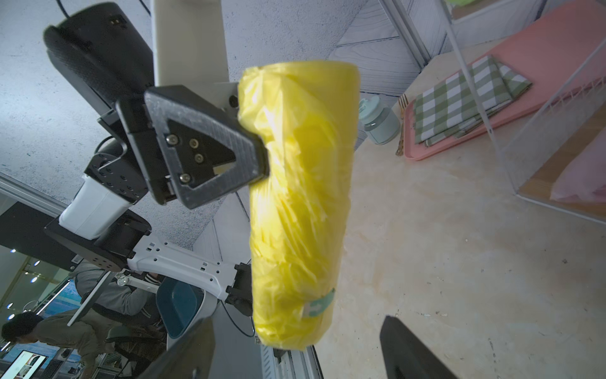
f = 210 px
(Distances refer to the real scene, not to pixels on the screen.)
straight-line distance the point at [151, 137] to the point at [463, 203] - 0.399 m
est. distance the point at [486, 196] to the point at [260, 189] - 0.363 m
straight-line distance the point at [440, 173] to the point at [62, 89] - 0.853 m
viewer distance to the point at [260, 189] - 0.092 m
closer to viewer the point at [440, 173] vs the point at [486, 196] - the point at [486, 196]
the point at [463, 203] distance from viewpoint - 0.328 m
